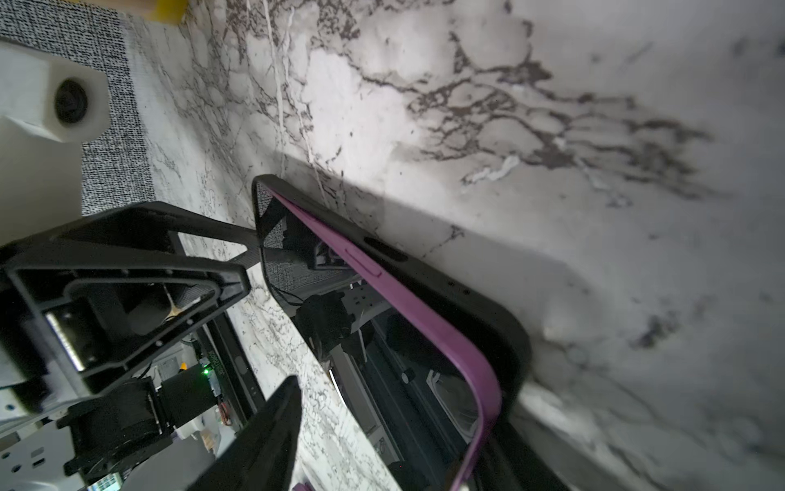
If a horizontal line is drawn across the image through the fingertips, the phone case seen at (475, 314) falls above it.
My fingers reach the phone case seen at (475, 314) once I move 2.7 cm to the right, 3.5 cm up and 0.3 cm back.
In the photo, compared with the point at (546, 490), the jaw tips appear higher.
